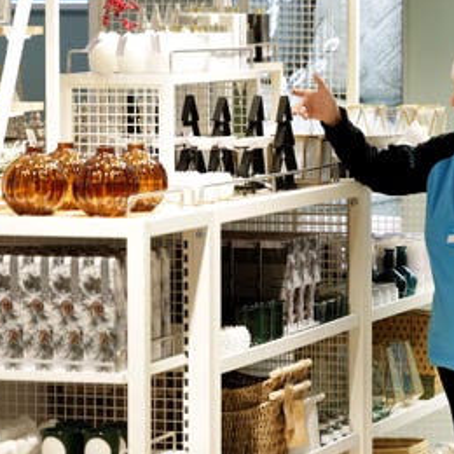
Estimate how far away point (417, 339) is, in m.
6.418
